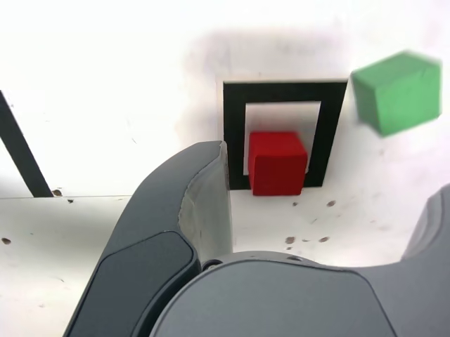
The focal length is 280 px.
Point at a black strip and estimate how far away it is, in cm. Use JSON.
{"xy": [15, 142], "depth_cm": 23.3}
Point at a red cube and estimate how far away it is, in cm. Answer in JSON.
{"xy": [277, 154], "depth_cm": 20.3}
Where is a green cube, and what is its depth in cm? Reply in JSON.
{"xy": [397, 89], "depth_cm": 17.7}
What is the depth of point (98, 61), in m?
0.20
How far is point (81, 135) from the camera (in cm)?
23.2
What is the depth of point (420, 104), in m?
0.18
